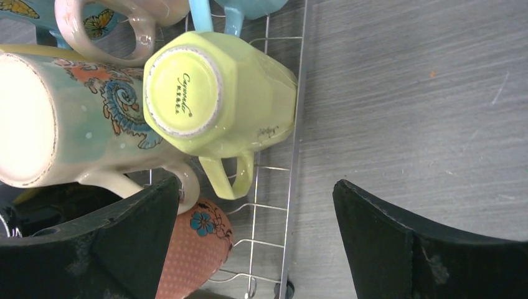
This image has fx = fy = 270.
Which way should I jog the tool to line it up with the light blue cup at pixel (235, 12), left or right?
left
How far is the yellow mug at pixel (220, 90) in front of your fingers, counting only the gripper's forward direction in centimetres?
2.8
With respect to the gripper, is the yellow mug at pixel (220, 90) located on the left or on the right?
left
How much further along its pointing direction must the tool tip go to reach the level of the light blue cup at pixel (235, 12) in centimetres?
14.4
